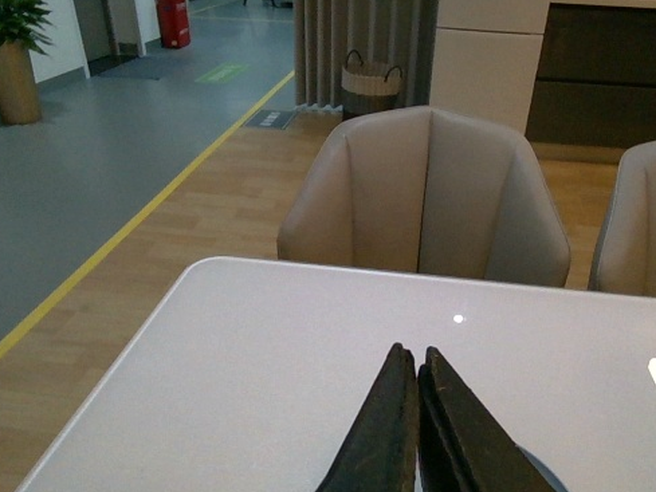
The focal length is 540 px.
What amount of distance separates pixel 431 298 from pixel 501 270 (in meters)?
0.21

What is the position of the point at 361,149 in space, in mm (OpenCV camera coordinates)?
(57, -161, 895)

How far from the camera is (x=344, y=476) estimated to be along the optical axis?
0.07 m

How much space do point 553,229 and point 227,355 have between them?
1.725 ft

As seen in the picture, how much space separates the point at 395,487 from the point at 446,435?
0.01 metres

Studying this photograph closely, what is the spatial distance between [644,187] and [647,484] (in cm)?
52.0

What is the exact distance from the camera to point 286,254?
899 millimetres

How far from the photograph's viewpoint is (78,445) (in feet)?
1.76

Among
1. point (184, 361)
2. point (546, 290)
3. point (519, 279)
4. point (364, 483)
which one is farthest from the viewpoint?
point (519, 279)

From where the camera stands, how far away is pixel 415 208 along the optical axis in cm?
92.6

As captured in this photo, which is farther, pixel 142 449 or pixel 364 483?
pixel 142 449

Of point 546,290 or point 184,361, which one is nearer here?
point 184,361

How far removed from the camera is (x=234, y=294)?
76.1cm

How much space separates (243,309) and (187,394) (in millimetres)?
163

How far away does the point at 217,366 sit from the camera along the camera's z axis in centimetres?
63.2

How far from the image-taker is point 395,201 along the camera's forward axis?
919mm

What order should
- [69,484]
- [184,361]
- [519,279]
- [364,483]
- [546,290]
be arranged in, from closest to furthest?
[364,483] → [69,484] → [184,361] → [546,290] → [519,279]

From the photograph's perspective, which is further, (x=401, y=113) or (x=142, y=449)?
(x=401, y=113)

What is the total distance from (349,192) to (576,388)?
18.98 inches

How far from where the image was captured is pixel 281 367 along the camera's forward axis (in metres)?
0.63

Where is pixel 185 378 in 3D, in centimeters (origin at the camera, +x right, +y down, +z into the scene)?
(-16.0, 15.0, 61.6)

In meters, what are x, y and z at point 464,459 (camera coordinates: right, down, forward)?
(0.018, 0.028, 0.069)

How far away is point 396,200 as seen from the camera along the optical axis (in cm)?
91.8
